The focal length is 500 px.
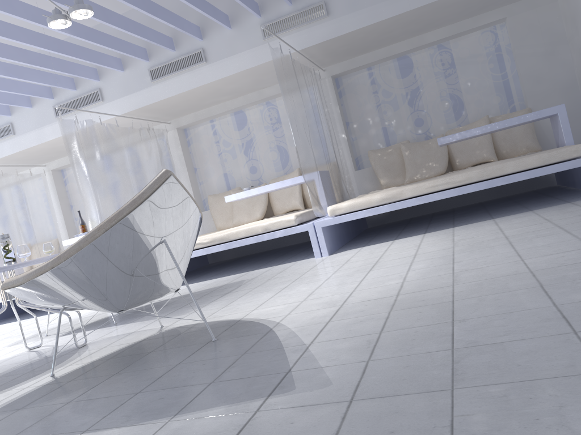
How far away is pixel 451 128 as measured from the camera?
19.3 ft

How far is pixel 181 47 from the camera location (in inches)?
218

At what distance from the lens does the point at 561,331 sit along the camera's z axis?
126 cm

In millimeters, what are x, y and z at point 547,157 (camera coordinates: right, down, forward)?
(1839, -433, 3605)

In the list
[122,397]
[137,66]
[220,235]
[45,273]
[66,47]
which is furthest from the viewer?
[137,66]

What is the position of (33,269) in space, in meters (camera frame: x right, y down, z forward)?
(-1.03, 0.21, 2.01)

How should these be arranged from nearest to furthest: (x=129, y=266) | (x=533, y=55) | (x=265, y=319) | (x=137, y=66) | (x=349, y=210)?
(x=129, y=266) → (x=265, y=319) → (x=349, y=210) → (x=533, y=55) → (x=137, y=66)

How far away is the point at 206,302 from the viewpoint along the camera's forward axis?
3283 millimetres

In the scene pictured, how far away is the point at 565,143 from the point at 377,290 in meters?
2.92

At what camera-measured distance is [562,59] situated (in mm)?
5282

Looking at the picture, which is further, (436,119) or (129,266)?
(436,119)

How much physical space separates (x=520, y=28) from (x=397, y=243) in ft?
10.3

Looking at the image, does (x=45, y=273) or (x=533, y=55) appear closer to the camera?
(x=45, y=273)

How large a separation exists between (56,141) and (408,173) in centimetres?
434

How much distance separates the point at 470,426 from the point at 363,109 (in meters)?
5.55

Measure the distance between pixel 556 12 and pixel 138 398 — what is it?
5607mm

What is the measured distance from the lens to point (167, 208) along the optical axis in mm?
2159

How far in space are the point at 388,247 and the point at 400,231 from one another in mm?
1012

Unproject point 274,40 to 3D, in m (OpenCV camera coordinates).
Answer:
(-0.16, -1.83, 5.19)

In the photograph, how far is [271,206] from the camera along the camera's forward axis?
20.8 ft

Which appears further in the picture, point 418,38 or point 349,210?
point 418,38

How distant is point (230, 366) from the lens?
1689 millimetres

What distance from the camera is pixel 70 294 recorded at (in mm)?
2070
